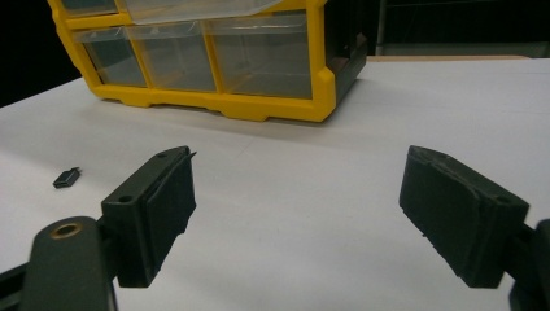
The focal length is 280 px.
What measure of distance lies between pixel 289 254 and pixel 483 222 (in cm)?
11.6

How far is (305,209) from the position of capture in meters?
0.196

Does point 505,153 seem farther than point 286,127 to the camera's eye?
No

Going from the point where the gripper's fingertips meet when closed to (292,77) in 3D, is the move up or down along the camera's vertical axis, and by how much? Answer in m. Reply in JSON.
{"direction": "up", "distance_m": 0.083}

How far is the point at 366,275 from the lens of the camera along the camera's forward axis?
15.0 centimetres

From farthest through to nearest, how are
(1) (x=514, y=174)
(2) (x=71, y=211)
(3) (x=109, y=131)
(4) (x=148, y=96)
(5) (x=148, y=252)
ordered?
(4) (x=148, y=96) > (3) (x=109, y=131) > (2) (x=71, y=211) > (1) (x=514, y=174) > (5) (x=148, y=252)

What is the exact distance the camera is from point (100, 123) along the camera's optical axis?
37.3cm

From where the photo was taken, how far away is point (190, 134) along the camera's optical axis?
1.023 feet

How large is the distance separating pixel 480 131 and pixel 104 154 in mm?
364

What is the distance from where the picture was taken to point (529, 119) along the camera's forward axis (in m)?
0.245

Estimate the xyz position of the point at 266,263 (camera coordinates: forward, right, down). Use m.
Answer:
(0.164, -0.005, 0.063)

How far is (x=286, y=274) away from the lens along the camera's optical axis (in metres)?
0.157

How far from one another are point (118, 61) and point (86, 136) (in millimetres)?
117

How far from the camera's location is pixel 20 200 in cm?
25.0

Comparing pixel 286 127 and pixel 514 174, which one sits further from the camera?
pixel 286 127

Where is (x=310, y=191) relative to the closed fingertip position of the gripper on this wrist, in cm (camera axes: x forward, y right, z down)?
(9.7, 1.8, 2.0)

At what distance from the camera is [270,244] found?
17.5 centimetres

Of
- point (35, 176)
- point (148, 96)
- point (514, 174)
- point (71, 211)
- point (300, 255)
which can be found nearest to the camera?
point (300, 255)

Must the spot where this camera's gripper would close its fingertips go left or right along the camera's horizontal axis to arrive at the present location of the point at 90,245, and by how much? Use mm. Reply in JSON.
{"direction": "left", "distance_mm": 47}

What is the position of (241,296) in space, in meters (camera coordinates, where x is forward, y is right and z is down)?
(0.150, -0.017, 0.075)

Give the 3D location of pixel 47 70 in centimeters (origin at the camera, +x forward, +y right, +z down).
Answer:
(77.9, -63.3, -23.6)

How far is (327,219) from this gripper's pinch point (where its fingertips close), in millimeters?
85

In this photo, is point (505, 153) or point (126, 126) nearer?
point (505, 153)

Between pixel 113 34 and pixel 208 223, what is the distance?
289 mm

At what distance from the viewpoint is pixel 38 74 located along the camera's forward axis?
0.772 meters

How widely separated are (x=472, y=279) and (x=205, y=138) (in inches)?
10.39

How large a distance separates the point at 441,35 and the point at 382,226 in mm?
1530
